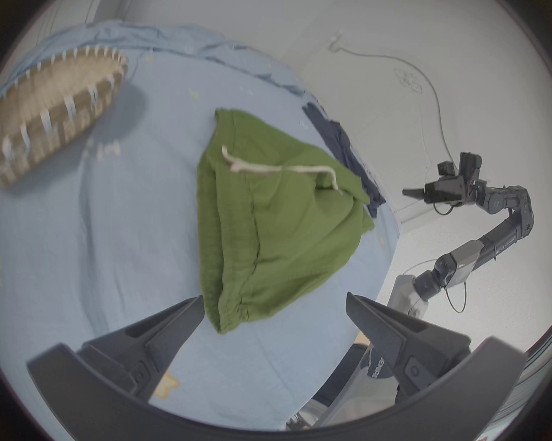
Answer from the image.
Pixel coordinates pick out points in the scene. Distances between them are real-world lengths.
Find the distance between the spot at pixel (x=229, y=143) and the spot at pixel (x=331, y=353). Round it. The distance is about 0.34 metres.
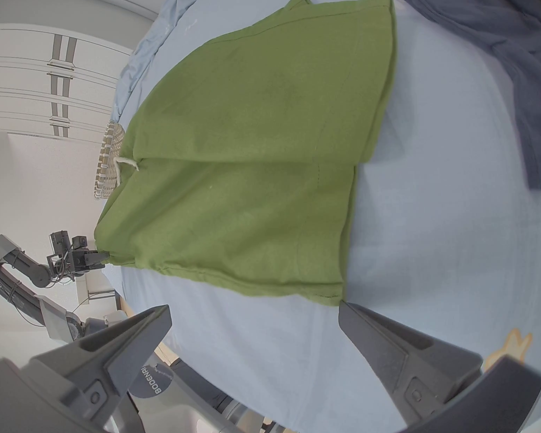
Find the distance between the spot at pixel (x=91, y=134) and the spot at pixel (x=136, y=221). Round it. The distance is about 2.41 metres.
